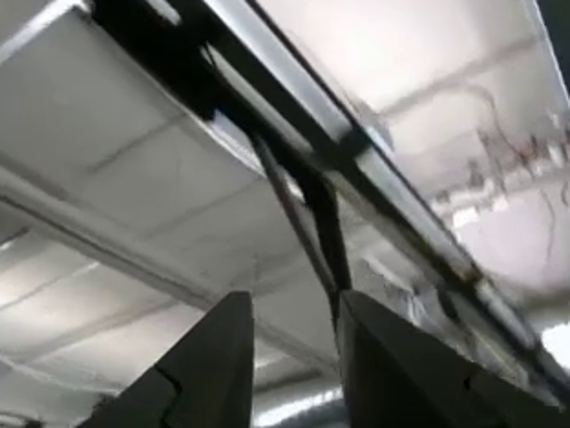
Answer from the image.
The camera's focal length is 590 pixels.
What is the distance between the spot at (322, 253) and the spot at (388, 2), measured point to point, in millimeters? approx. 1653 millimeters
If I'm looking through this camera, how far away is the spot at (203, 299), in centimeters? approx. 384.9 centimeters
